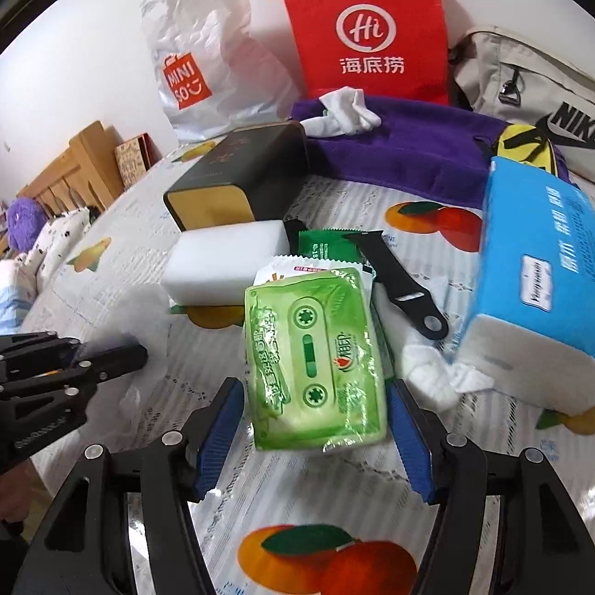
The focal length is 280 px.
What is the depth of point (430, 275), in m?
0.174
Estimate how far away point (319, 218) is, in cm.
22.3
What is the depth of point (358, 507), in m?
0.104
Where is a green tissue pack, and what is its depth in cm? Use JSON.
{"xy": [314, 368], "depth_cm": 11.3}
